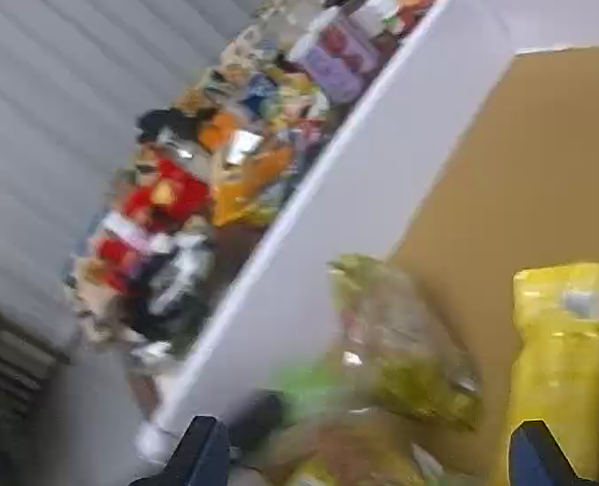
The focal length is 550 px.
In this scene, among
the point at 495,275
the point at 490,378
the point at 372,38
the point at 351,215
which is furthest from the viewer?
the point at 372,38

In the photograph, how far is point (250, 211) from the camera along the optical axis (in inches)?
29.68

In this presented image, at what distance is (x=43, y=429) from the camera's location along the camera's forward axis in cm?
249.5

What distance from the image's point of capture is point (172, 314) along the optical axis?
0.714 meters

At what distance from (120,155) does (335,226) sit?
2.471 meters

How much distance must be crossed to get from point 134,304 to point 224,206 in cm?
19.2

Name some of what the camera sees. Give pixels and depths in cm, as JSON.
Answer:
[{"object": "yellow packs", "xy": [561, 356], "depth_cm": 25.7}]

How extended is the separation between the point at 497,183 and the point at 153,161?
3.286 feet

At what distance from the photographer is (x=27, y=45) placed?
2346 millimetres

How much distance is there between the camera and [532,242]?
341 millimetres

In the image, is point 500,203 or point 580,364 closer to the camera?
point 580,364

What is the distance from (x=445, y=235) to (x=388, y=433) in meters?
0.169

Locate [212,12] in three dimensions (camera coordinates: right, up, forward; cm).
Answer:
(-47.9, 122.0, 271.5)

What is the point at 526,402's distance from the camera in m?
0.259

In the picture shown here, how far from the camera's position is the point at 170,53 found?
2.672 meters

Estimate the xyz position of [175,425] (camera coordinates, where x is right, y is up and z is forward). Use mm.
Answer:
(-91, -128, 371)

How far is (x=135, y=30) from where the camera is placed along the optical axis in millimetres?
2568

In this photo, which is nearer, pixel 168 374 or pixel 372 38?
pixel 168 374
